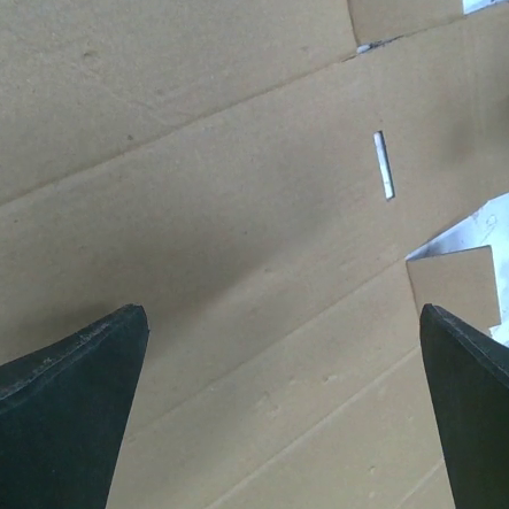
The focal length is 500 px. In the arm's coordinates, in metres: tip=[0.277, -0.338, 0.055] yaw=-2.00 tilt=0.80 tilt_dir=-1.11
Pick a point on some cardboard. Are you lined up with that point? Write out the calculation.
Cardboard: at (116, 157)
Going straight down, the gripper lands at: (226, 280)
Offset right in the image ≈ -0.034 m
Offset up in the image ≈ 0.045 m
Image right, in the arm's axes = (cos(yaw), sin(yaw)) = (cos(-2.00), sin(-2.00)) = (-0.416, -0.909)
Image up, in the arm's axes = (-sin(yaw), cos(yaw)) = (0.909, -0.416)
Move = offset right · image right + offset up · image up = -0.034 · (-0.416, -0.909) + 0.045 · (0.909, -0.416) = (0.055, 0.012) m
Target = tip + move = (0.277, -0.338) + (0.055, 0.012) = (0.332, -0.326) m
Length of the move = √(0.055² + 0.012²) = 0.056 m
Lined up (within 0.02 m)? 0.056 ≥ 0.02, so no
